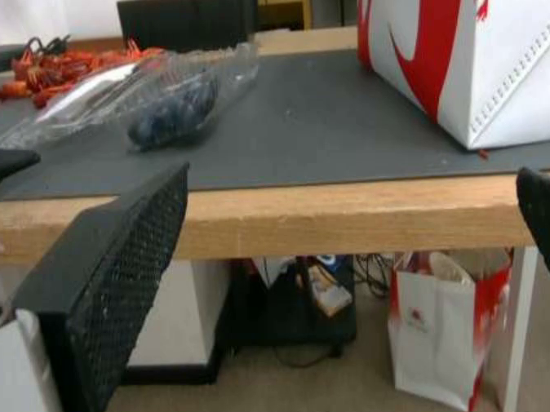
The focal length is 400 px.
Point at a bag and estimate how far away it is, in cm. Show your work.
Location: (448, 306)
Edge pixels: (388, 321), (494, 331)
Size in the image = √((494 - 388)² + (331 - 321)²) = 106 px
Real size ≈ 26.4 cm
Distance from the camera = focal length · real size / size in the image = 400 · 26.4 / 106 = 99.6 cm
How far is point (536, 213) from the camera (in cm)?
11.1
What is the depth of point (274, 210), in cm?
23.8
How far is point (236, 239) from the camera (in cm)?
23.9
